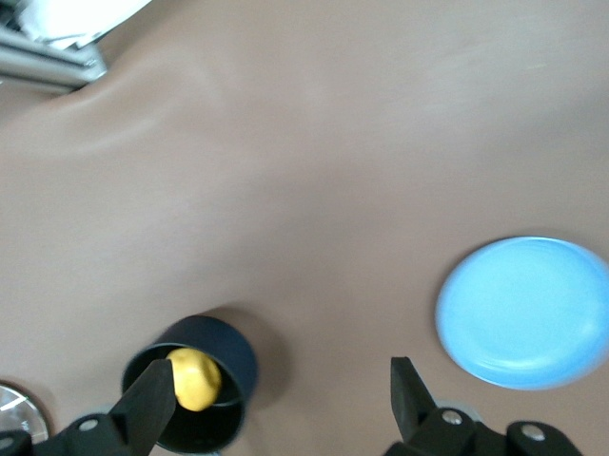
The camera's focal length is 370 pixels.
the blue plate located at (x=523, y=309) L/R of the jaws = right
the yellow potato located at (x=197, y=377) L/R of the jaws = left
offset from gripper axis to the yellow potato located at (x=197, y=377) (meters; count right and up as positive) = (-0.132, -0.175)
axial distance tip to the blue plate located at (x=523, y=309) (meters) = 0.283
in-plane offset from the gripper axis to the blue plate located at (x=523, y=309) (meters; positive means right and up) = (0.285, -0.074)
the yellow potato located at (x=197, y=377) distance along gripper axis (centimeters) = 30.8
